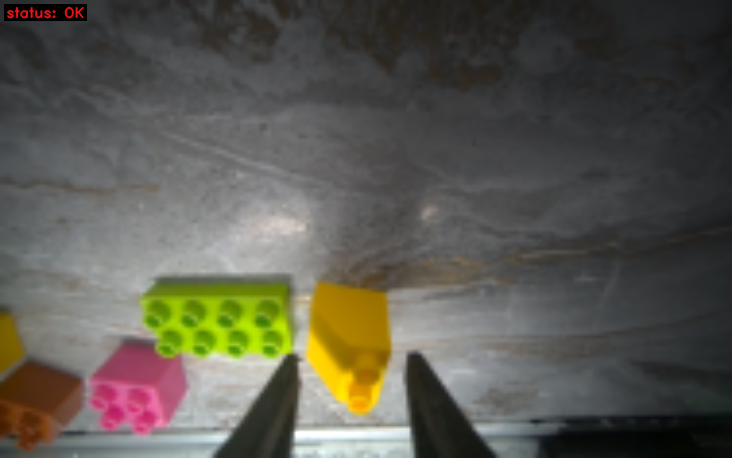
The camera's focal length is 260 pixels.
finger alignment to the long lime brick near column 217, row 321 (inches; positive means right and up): [-2.3, 0.2]
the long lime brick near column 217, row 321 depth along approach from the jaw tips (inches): 0.7
